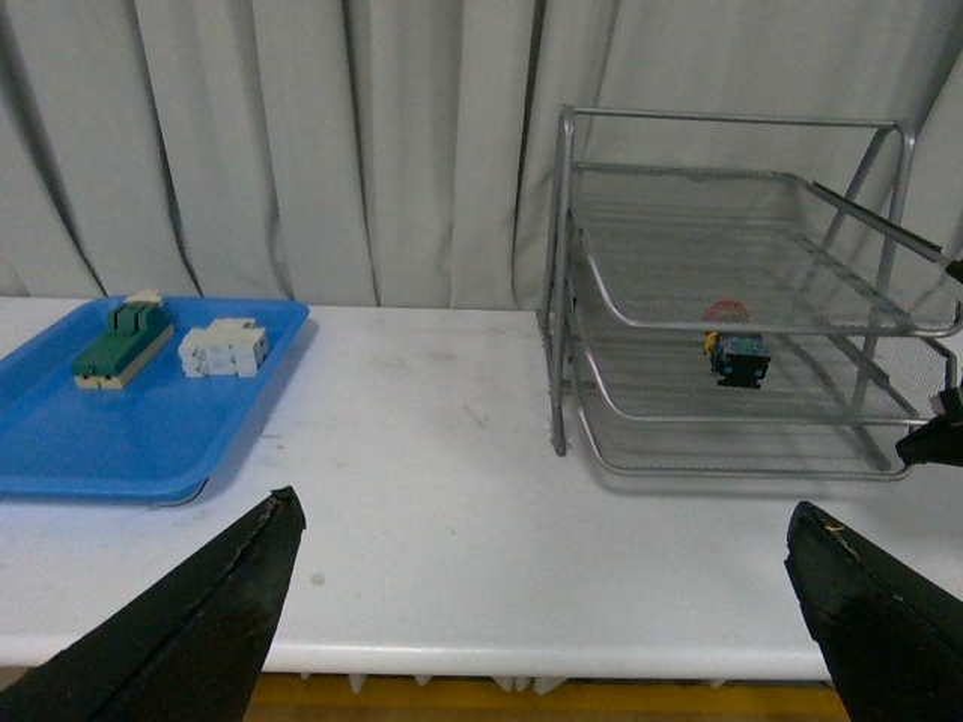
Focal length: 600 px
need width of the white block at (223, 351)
8.3 cm
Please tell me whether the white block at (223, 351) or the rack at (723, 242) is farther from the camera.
the rack
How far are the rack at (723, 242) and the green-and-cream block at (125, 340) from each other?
65.3 cm
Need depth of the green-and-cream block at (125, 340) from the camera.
61.0 cm
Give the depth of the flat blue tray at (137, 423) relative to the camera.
53.9 cm
